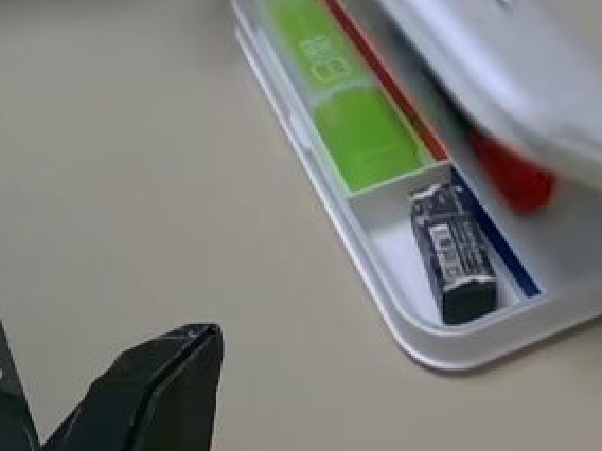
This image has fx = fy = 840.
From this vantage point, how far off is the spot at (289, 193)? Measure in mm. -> about 277mm
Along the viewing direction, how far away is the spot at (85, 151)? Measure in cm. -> about 30.8cm
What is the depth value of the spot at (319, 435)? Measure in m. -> about 0.211m
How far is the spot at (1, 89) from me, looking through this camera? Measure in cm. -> about 34.2cm
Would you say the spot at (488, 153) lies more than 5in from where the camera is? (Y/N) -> Y
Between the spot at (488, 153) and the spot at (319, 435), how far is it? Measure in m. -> about 0.104m
